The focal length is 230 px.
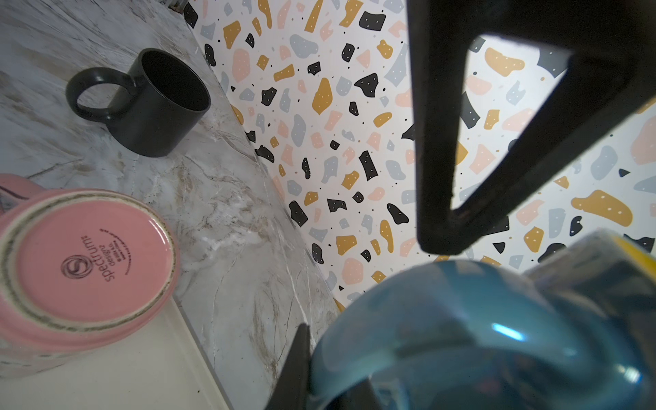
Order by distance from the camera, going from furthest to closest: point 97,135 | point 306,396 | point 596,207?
point 596,207, point 97,135, point 306,396

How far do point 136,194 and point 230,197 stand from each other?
0.14 meters

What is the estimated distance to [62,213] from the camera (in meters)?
0.12

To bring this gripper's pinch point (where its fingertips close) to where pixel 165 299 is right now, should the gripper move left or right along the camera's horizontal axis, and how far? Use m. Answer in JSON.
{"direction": "left", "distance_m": 0.101}

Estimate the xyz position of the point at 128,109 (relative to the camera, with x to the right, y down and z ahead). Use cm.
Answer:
(-21.7, -9.8, 25.8)

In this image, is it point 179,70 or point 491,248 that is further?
point 491,248

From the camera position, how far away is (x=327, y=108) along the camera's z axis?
46.9 centimetres

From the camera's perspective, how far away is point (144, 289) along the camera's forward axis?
141mm

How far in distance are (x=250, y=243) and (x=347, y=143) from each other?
0.855ft

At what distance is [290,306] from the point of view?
399 millimetres

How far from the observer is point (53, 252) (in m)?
0.12

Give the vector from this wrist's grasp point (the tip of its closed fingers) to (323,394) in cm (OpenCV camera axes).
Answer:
(0.1, -0.2, -3.1)

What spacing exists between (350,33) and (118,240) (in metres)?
0.46

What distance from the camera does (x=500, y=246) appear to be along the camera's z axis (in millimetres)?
413

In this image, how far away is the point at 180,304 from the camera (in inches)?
10.34

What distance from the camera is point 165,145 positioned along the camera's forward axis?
11.85 inches

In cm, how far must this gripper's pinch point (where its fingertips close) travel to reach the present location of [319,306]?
39.4

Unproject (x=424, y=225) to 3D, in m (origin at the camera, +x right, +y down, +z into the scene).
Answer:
(0.032, 0.007, 0.073)

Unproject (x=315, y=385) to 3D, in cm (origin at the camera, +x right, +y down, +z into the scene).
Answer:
(-0.2, 4.8, 6.4)

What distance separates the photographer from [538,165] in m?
0.06

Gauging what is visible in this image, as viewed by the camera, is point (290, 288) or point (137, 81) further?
point (290, 288)

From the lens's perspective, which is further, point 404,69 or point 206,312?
point 404,69

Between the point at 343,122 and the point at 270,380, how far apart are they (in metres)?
0.42

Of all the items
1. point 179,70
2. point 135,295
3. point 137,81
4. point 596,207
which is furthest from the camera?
point 596,207

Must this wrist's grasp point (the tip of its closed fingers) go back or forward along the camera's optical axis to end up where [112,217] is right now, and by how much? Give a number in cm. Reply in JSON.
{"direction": "forward", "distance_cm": 4.8}

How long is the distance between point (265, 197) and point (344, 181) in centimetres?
16.8

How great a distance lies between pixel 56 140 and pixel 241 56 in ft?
1.24
